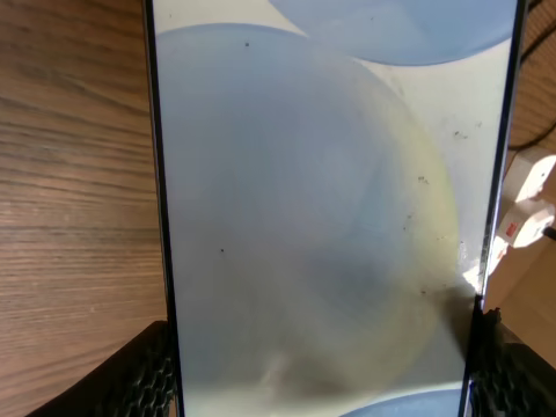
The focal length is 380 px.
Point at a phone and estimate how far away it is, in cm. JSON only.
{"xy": [331, 103], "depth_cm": 7.5}
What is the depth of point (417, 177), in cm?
7.9
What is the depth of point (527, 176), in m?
0.42
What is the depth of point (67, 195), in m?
0.18
